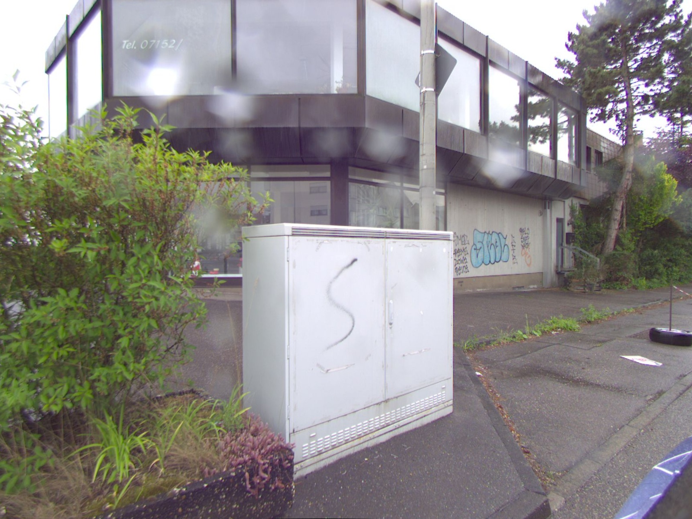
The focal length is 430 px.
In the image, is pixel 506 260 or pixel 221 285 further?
pixel 506 260

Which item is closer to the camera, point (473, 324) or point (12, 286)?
point (12, 286)

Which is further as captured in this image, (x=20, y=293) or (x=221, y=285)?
(x=221, y=285)

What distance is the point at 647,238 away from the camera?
25292 mm

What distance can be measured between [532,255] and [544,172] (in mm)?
3727

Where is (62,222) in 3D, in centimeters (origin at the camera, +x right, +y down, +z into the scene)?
(-133, -17, 194)

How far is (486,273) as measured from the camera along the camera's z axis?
15.2 m

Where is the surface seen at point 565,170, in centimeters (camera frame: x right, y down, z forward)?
(812, -317, 1634)

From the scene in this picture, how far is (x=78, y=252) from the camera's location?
1.65 metres

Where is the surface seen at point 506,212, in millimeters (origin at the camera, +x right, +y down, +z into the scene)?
(5876, -1683, 16110)

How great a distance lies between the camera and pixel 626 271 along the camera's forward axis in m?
18.3

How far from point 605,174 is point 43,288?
73.0 feet

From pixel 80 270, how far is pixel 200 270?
35.1 inches

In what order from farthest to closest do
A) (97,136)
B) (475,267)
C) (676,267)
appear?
(676,267), (475,267), (97,136)

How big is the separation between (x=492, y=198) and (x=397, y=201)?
5.06 meters

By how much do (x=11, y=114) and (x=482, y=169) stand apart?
492 inches

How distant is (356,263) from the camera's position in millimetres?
2933

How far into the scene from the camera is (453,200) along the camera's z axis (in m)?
13.7

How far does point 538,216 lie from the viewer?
18.0m

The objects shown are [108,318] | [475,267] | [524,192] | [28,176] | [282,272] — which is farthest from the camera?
[524,192]

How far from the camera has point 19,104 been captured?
5.91ft

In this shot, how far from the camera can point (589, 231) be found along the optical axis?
20717mm

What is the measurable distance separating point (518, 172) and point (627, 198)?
884 cm
